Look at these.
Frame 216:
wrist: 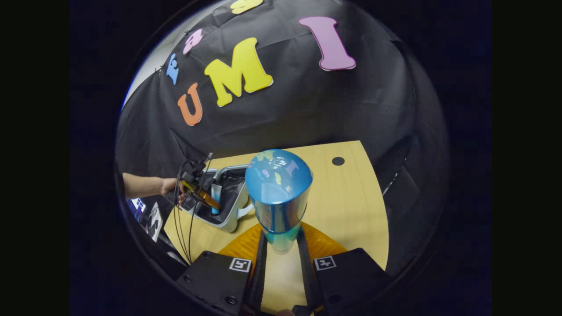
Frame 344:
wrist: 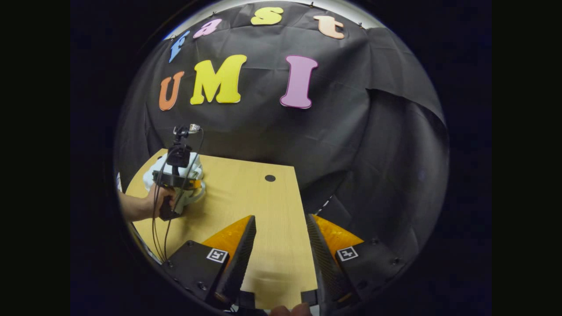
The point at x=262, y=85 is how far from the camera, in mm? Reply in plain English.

Roughly 578 millimetres.

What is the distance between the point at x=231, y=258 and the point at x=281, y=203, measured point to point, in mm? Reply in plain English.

It's about 473 millimetres.

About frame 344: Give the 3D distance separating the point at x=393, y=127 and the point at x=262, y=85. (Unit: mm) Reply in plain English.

The distance is about 712 millimetres.

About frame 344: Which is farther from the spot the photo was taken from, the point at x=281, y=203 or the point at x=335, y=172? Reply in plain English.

That's the point at x=335, y=172.

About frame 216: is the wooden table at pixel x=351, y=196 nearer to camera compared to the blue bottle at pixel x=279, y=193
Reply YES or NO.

NO.

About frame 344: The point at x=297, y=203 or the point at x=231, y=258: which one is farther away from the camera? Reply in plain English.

The point at x=297, y=203 is further away.

